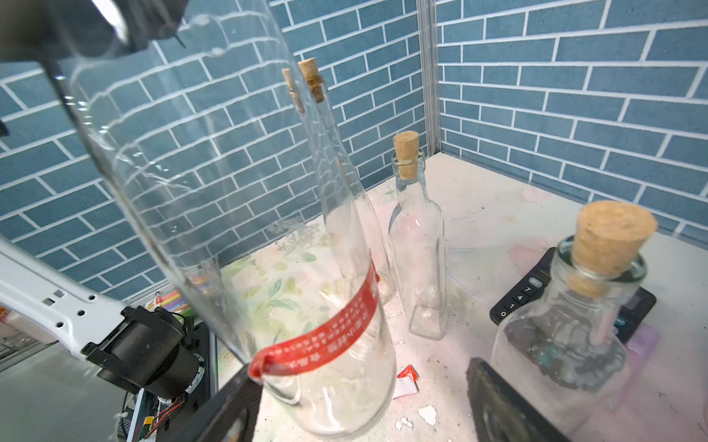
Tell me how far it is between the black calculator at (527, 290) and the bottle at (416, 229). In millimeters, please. I'd say 227mm.
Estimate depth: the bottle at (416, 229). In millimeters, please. 259mm from the camera.
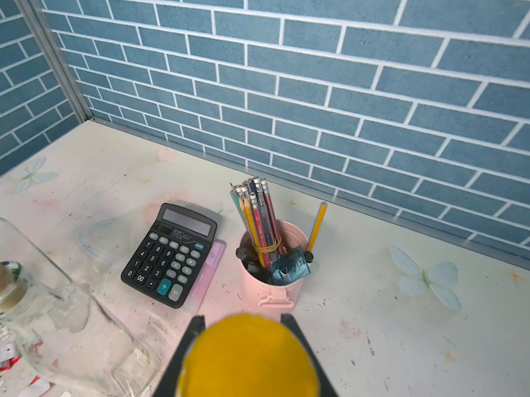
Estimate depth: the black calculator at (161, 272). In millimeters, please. 416mm from the camera.
